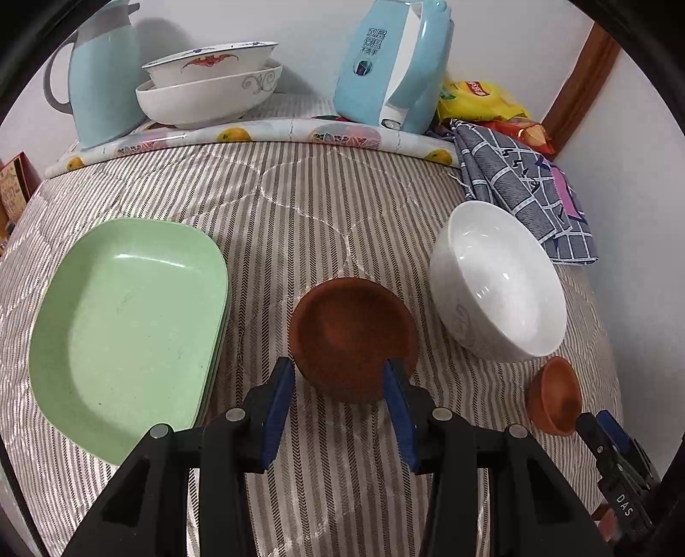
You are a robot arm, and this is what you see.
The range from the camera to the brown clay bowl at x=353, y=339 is 6 in.
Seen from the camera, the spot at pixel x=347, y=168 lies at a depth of 10 in.
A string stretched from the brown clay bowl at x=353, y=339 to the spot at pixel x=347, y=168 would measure 7 in.
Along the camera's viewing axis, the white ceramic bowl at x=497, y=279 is 8 in out.
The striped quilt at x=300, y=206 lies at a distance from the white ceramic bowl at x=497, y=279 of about 7 in.
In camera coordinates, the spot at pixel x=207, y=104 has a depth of 8 in.
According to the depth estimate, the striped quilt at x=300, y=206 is 8 in from the camera.
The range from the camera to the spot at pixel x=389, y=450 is 5 in.
